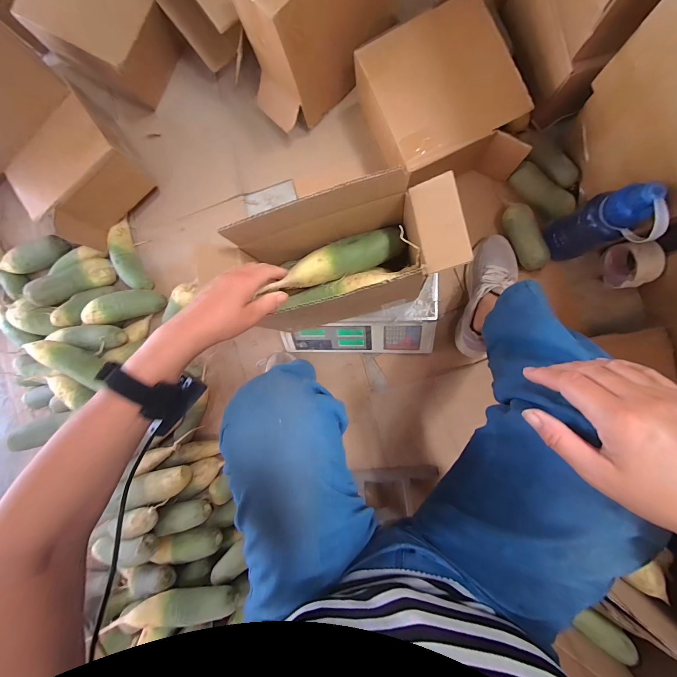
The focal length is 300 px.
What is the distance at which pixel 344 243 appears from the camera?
19.57 inches

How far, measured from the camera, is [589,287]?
2.110ft

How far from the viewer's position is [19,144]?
64.8 cm

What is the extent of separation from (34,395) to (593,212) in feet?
4.134

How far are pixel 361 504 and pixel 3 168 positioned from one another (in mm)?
998

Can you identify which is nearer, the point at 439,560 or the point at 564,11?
the point at 439,560

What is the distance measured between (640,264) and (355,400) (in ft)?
2.038

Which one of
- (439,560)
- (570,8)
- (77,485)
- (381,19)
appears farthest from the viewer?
(381,19)

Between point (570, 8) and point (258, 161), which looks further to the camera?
point (258, 161)

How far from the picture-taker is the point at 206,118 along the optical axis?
2.404 ft

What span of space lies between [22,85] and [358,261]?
2.508ft

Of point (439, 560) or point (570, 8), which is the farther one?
point (570, 8)

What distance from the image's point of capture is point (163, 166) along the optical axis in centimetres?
74.6

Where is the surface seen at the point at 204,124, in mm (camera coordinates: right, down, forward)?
(-326, -521, 734)

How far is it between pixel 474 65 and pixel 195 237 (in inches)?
26.85

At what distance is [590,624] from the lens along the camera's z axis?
0.585 metres

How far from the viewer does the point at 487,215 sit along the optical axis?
67.4 cm

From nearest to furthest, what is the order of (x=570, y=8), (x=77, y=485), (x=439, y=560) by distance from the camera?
1. (x=77, y=485)
2. (x=439, y=560)
3. (x=570, y=8)

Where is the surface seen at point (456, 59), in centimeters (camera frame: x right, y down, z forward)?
(21.3, -50.2, 54.2)

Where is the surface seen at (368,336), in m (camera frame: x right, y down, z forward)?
(0.066, -0.004, 0.653)

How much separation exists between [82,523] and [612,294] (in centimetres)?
90.4

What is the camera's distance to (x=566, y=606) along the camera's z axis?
0.954 feet

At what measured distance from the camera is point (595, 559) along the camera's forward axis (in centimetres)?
24.8
